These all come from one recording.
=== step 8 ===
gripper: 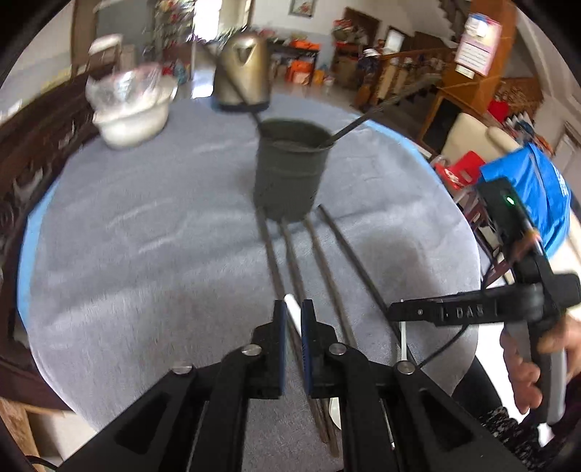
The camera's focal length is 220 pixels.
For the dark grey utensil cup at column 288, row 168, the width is 70 millimeters.
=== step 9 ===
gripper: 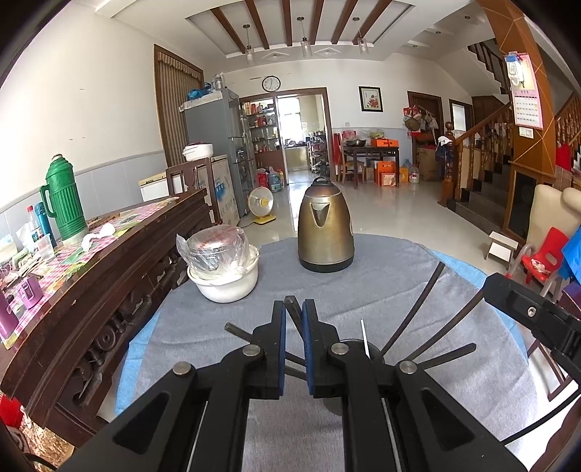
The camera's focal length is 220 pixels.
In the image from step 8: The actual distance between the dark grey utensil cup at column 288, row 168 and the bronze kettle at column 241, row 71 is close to 379 millimeters.
